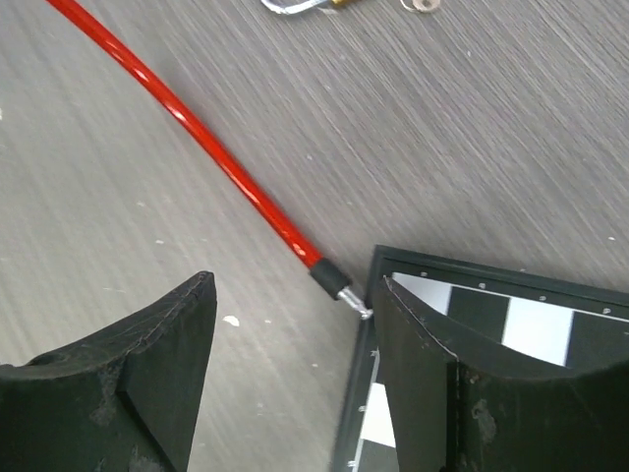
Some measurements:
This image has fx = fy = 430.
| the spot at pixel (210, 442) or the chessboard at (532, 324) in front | The chessboard at (532, 324). |
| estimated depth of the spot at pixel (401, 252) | 10.8 in. |
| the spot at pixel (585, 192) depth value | 11.0 in. |
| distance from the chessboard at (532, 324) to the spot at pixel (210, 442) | 9.1 in. |
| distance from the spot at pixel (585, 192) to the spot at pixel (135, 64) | 12.9 in. |
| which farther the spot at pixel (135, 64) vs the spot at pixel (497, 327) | The spot at pixel (135, 64). |
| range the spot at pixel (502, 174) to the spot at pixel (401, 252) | 3.5 in. |
